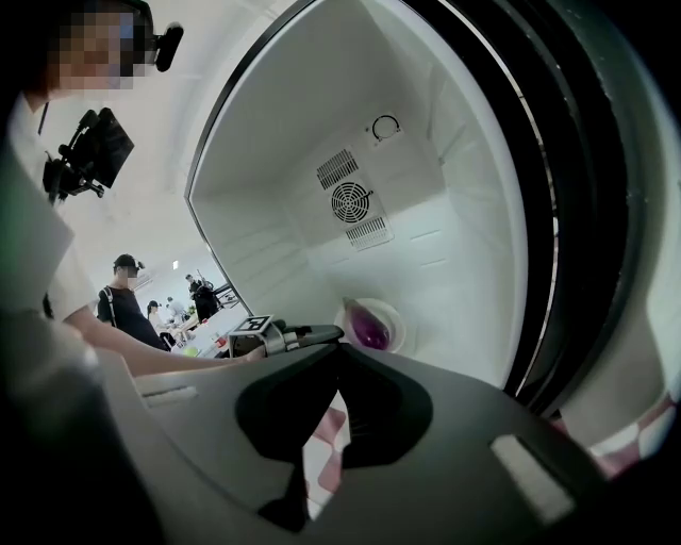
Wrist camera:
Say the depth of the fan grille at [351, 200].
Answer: About 30.7 cm from the camera.
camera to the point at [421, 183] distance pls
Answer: It's 23.7 cm away.
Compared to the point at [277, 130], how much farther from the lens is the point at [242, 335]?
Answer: 4.6 cm, approximately.
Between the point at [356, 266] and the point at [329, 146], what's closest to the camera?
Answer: The point at [329, 146], I think.
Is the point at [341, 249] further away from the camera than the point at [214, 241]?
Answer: yep
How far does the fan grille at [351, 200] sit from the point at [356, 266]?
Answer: roughly 15.1 cm
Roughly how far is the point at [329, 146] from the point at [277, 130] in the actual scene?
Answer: roughly 11.9 cm
